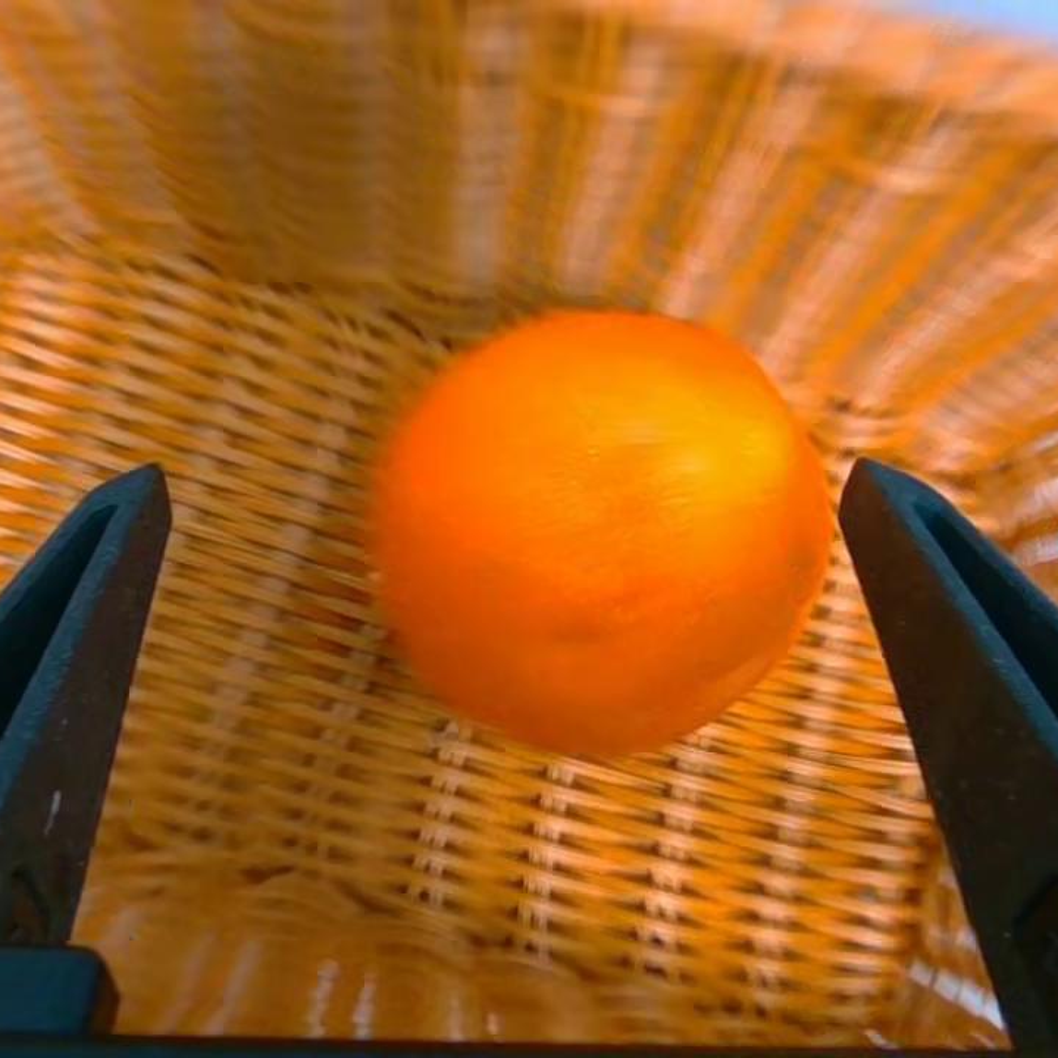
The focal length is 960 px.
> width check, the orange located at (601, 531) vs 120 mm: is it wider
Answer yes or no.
no
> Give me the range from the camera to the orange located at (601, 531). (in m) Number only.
0.129
